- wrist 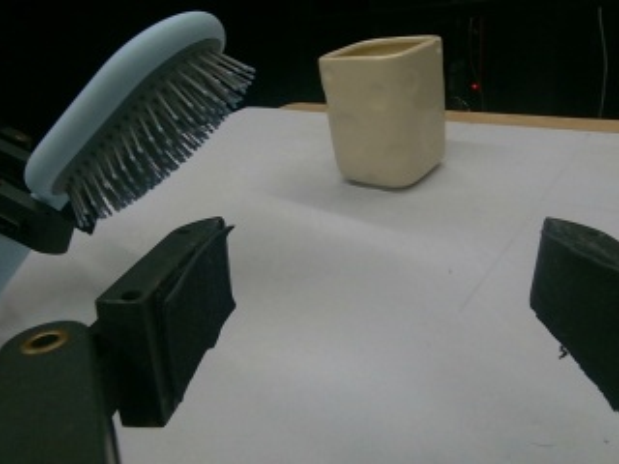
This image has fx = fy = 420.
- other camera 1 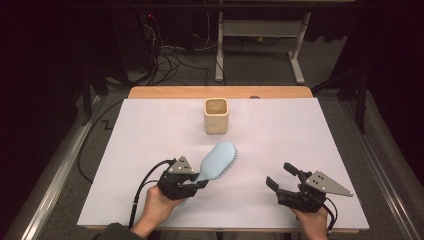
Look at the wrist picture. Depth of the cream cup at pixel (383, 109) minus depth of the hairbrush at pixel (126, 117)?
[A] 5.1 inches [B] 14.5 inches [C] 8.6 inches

A

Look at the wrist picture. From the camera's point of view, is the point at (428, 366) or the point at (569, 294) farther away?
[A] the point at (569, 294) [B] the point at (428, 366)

B

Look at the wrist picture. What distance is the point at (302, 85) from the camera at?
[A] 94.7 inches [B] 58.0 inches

B

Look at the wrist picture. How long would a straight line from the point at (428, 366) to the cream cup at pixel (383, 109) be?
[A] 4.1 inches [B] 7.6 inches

B

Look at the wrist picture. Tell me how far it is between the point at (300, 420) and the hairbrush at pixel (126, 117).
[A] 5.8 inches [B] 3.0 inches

A

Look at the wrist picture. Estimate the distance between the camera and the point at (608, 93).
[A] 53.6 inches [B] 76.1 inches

A

